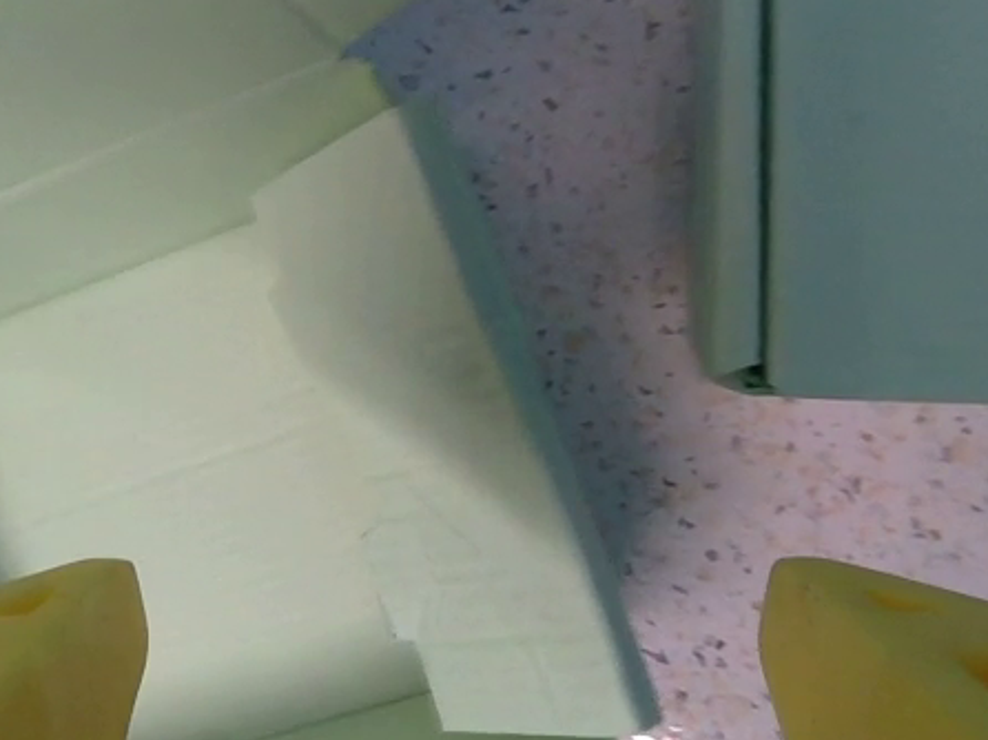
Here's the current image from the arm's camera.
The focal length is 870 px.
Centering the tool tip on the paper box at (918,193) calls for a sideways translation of 6.4 cm to the right.
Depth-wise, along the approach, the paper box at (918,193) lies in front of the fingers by 4.2 cm.
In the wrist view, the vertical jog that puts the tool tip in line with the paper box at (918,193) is 3.1 cm up.
